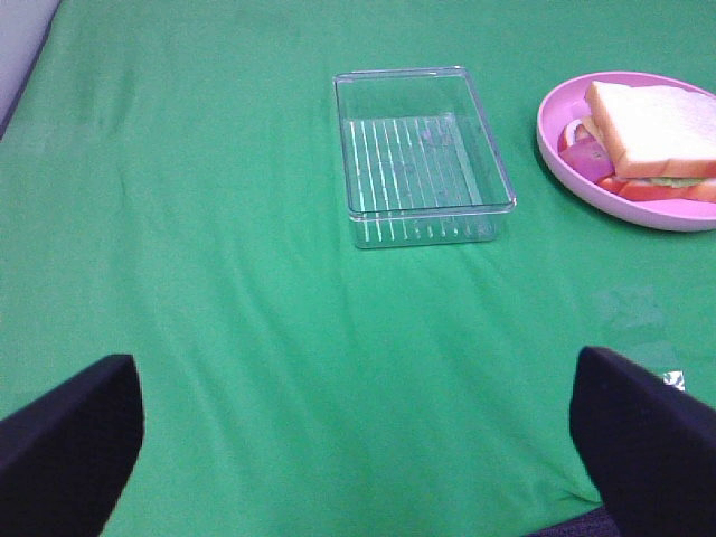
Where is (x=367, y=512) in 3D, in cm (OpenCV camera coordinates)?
(0.7, 16.2, 33.6)

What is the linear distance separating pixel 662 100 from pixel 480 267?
9.67 inches

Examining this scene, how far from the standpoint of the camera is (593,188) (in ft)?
1.551

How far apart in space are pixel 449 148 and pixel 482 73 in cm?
13.9

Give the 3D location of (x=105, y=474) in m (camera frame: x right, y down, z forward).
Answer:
(-0.047, 0.043, 0.104)

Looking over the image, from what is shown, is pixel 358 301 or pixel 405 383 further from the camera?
pixel 358 301

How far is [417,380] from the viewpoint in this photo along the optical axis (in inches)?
15.35

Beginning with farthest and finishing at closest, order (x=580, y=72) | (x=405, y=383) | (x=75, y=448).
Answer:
1. (x=580, y=72)
2. (x=405, y=383)
3. (x=75, y=448)

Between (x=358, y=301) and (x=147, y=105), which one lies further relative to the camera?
(x=147, y=105)

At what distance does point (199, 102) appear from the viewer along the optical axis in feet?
1.934

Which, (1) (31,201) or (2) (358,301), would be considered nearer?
(2) (358,301)

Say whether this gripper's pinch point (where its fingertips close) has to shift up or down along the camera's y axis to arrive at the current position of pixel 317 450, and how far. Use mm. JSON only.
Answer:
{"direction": "down", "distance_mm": 102}

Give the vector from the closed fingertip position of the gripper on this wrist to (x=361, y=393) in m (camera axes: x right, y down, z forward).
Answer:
(0.004, 0.072, 0.262)

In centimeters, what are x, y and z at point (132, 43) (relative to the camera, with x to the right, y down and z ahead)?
(-26.4, -23.8, 65.8)

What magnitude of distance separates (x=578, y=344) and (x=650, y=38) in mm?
466

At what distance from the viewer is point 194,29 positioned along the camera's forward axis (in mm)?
680

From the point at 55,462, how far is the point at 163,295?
358mm

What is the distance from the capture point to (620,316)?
0.427 meters

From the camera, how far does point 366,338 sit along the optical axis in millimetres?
410

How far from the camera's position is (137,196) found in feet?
1.640

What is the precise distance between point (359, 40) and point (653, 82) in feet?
1.074

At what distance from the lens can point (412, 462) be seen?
1.163 ft

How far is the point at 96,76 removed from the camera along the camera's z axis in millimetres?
615

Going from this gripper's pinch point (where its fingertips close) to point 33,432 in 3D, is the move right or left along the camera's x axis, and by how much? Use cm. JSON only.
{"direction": "left", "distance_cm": 4.9}

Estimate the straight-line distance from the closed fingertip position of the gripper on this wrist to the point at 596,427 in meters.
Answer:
0.049

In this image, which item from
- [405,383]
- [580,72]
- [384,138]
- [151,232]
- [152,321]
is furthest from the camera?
[580,72]

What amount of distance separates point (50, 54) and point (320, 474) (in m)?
0.569
